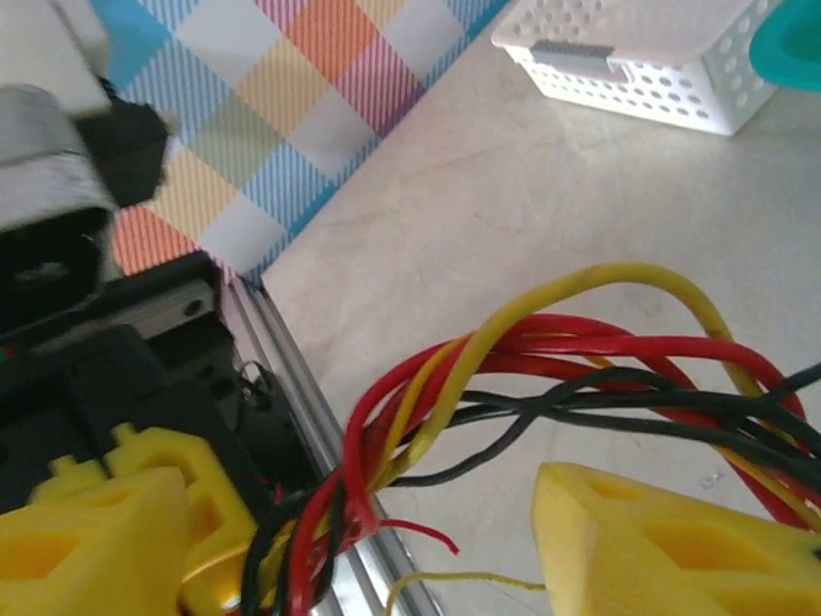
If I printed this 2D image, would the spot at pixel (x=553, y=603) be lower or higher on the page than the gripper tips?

Lower

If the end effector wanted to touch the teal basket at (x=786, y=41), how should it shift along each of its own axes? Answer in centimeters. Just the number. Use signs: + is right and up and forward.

20.6, 5.5, 22.6

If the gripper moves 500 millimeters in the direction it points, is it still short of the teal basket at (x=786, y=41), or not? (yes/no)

No

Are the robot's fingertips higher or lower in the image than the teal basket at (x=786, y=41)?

Lower

